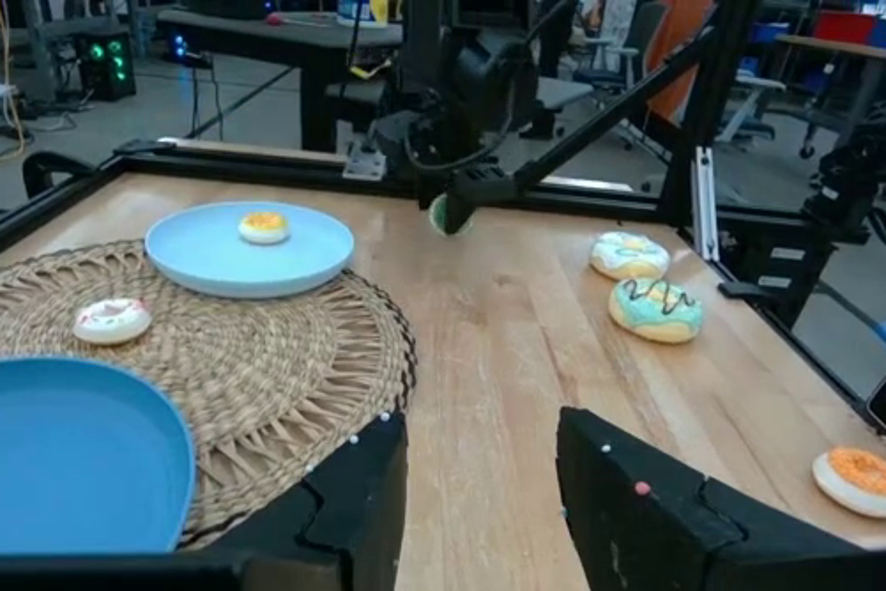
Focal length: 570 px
According to the wrist camera, the donut seen at (856, 476) sits relative to the claw's center line at 5.8 inches down.
The scene depth at the donut seen at (856, 476) is 13.4 inches.
The sideways correction needed to align the end effector with the donut seen at (856, 476) is 9.8 inches to the right.
